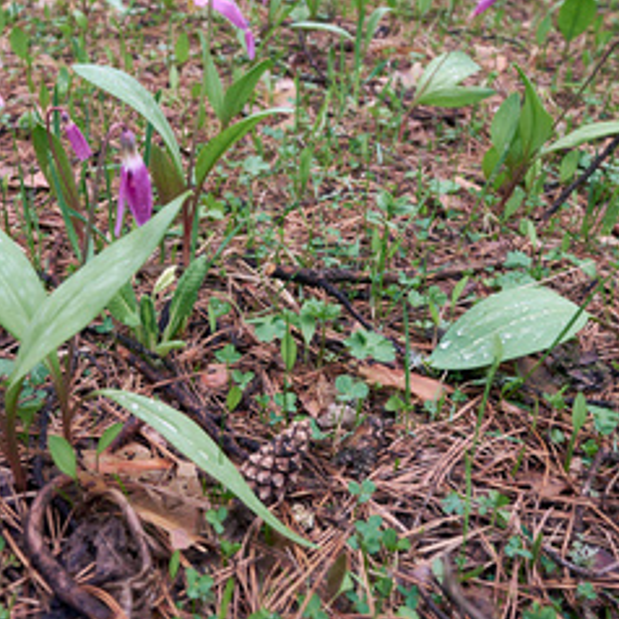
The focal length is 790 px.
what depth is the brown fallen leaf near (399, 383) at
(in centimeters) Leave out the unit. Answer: 38.5
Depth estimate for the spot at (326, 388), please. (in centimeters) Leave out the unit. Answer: 38.3
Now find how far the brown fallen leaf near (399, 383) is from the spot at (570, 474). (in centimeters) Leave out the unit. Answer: 8.5
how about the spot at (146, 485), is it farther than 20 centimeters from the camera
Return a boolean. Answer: true
